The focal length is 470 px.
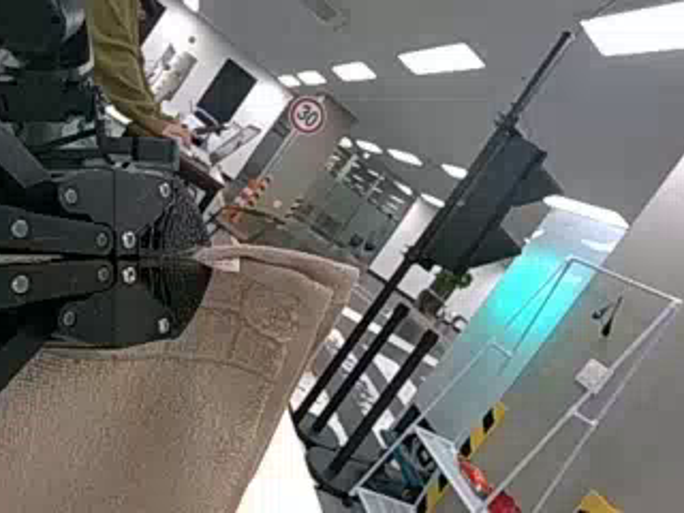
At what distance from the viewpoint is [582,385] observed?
2.017m

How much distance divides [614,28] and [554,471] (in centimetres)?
233.8

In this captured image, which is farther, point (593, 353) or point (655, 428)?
point (593, 353)

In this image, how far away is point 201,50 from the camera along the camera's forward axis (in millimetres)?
7712

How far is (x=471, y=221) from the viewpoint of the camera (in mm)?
2195

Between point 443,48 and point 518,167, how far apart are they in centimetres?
268.6

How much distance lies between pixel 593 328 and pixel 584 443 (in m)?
0.532

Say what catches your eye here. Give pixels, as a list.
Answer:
- towel (152,426)

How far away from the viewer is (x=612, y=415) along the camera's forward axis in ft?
6.070

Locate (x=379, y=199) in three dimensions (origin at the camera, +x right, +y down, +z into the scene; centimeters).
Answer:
(64.2, -96.3, 787.4)

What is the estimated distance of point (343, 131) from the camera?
7.815m

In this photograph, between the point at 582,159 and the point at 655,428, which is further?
the point at 582,159

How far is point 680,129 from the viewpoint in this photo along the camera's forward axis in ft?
11.281

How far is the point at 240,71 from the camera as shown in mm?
7876

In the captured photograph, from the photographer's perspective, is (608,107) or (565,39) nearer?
(565,39)

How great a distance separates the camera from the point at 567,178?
514.4 centimetres

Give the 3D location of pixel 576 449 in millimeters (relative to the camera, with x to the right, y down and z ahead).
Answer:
(922, 762, 1773)

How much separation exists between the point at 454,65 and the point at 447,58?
88 millimetres
